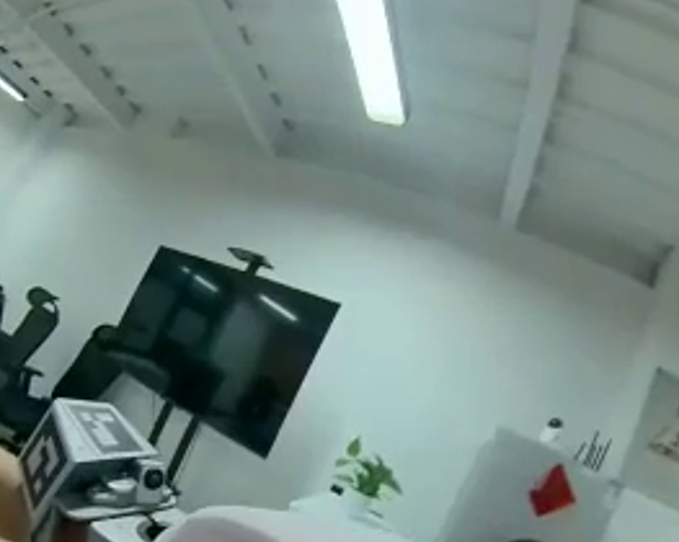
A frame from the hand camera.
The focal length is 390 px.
How far back from the lens is the surface at (202, 210)?
=> 2.92 meters
How far back from the lens is the surface at (52, 360)?
=> 2.67 meters
How far back from the lens is the surface at (582, 120)?
=> 1.67 meters
How far back from the lens is the surface at (398, 243)?
=> 2.36 meters
How far back from the lens is the surface at (99, 148)?
=> 3.76 meters
